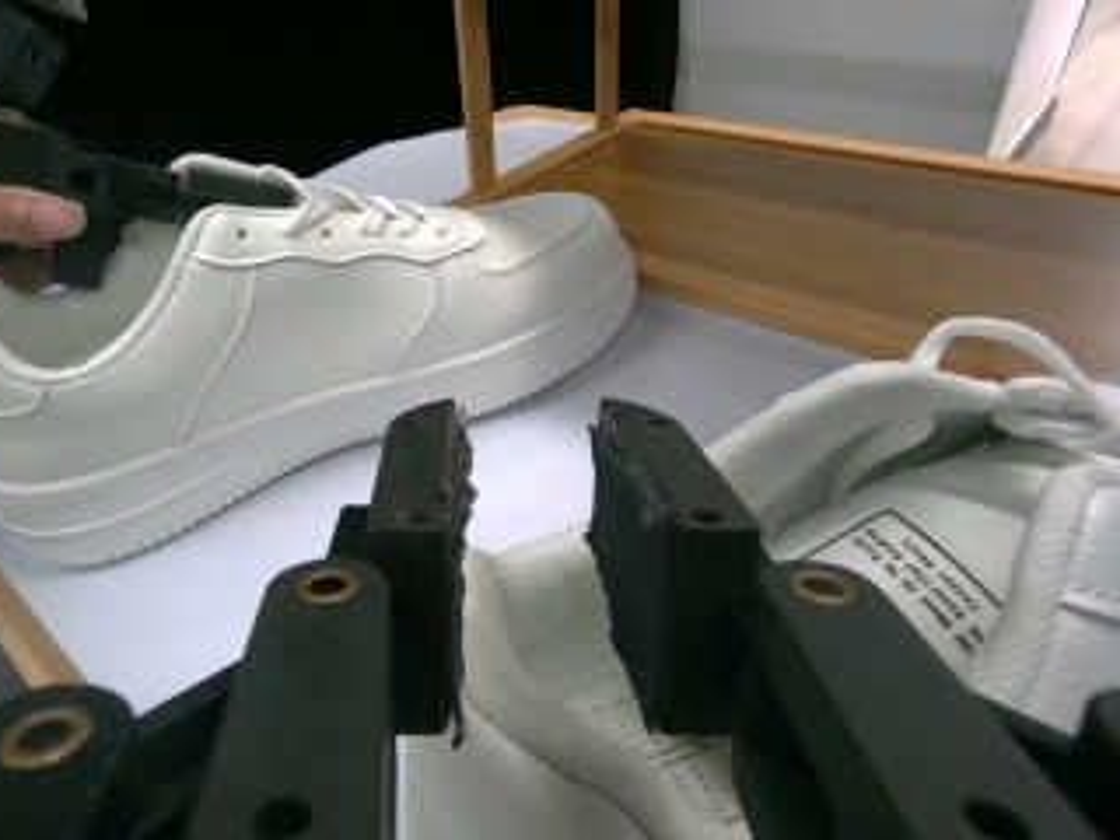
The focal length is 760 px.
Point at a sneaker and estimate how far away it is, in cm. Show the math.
Location: (281, 323)
Endpoints: (219, 160), (334, 449)
Size in the image = √((334 - 219)² + (449 - 160)²) = 311 px
Actual size ≈ 12.1 cm
Distance from the camera = focal length × actual size / size in the image = 760 × 12.1 / 311 = 29.6 cm
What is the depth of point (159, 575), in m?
0.27
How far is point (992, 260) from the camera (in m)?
0.36
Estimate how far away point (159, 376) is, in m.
0.26
